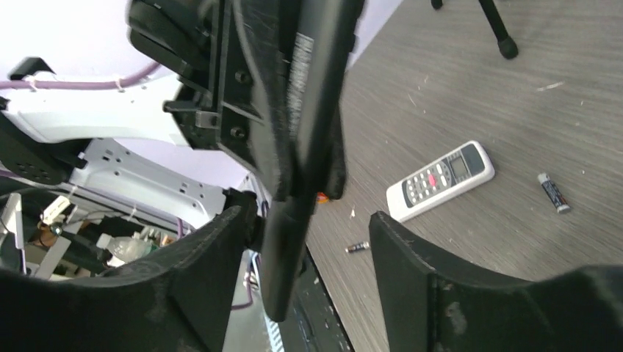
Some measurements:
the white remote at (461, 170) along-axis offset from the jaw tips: 158 mm.
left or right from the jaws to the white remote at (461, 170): Right.
